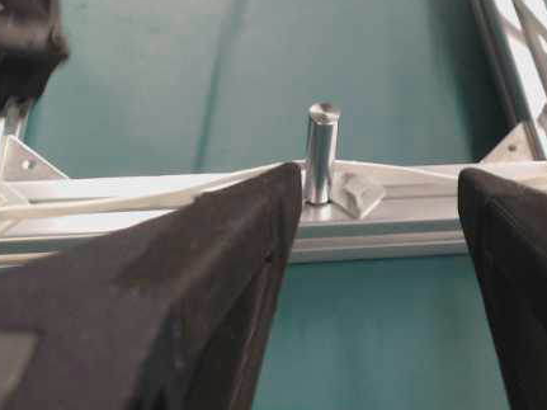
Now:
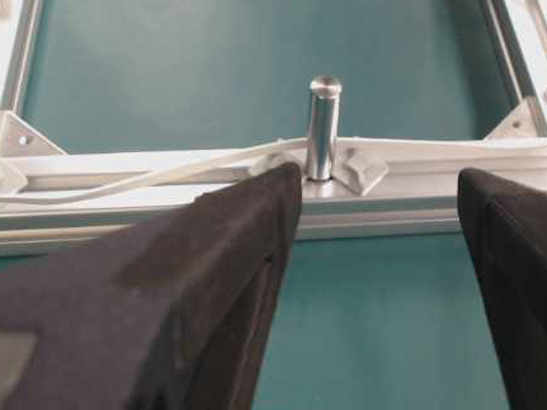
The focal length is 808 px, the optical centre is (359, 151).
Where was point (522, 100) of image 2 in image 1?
[517, 124]
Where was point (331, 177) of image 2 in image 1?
[330, 200]
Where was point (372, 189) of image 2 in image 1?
[370, 213]
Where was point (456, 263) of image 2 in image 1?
[453, 286]
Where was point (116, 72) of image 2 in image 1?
[117, 96]
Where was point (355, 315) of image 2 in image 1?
[354, 337]
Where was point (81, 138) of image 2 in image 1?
[83, 162]
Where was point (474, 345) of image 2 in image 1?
[470, 368]
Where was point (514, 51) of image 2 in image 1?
[510, 75]
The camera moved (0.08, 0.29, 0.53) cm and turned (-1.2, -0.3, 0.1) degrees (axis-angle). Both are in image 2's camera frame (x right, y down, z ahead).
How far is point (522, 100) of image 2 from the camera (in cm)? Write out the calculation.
Match in image 1: (517, 124)
Lens distortion: small
Without the rotation = (517, 124) rotated by (1.2, 0.3, -0.1) degrees = (521, 107)
Parallax in y = 107 - 100 = 7 px, too small to triangulate
Estimated depth ~ 40.6 cm
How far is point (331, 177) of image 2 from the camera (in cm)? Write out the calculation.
Match in image 1: (330, 200)
Lens distortion: small
Without the rotation = (330, 200) rotated by (1.2, 0.3, -0.1) degrees = (334, 183)
Parallax in y = 183 - 177 = 6 px, too small to triangulate
Estimated depth ~ 34.6 cm
